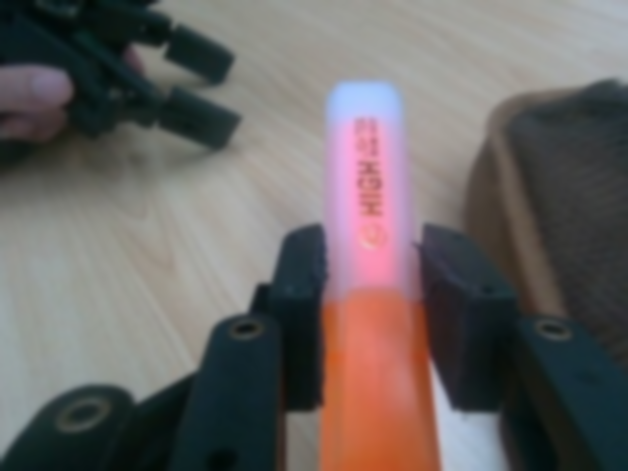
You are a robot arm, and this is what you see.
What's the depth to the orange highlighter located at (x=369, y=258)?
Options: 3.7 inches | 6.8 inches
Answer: 3.7 inches
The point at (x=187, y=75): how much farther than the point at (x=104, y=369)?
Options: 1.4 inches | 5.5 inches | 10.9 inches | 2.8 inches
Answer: 5.5 inches
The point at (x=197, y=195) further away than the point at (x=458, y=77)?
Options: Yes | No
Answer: No
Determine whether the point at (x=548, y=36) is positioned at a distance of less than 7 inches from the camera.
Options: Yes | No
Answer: No
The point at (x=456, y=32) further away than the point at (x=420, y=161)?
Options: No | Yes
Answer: Yes
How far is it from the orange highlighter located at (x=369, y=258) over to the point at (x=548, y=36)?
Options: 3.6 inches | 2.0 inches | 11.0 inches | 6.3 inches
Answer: 11.0 inches
